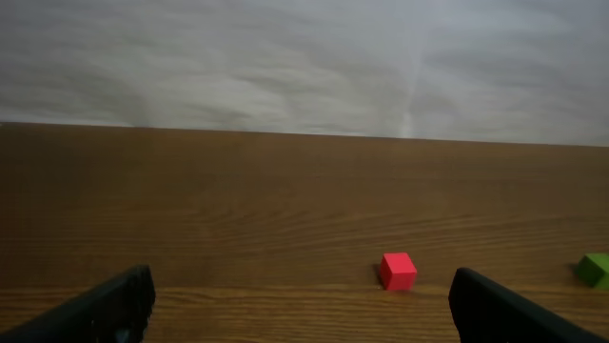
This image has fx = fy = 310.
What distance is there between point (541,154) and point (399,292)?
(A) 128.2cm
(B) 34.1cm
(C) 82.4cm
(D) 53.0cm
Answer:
D
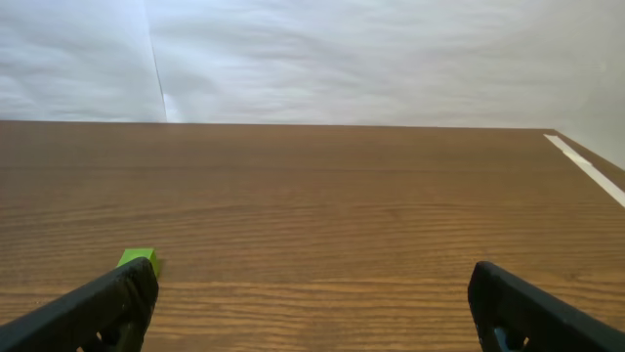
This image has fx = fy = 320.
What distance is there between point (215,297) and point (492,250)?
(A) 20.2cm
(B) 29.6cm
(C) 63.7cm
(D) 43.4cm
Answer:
B
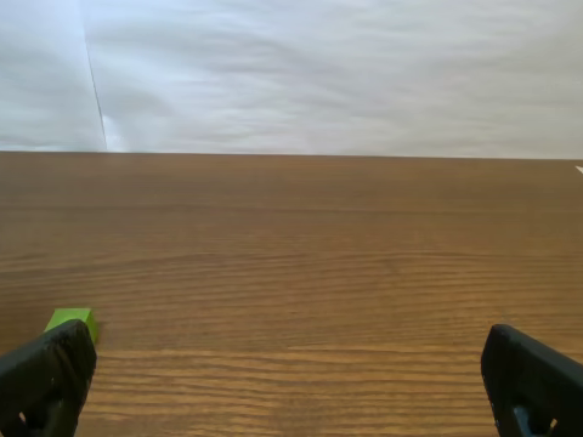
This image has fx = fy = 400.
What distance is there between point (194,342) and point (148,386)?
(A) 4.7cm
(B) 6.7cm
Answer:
A
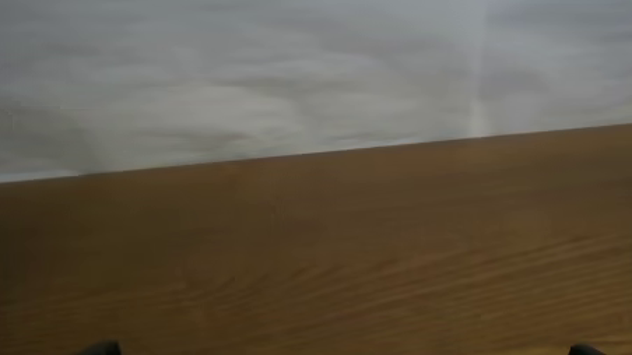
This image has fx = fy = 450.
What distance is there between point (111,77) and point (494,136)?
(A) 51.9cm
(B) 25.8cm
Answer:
A
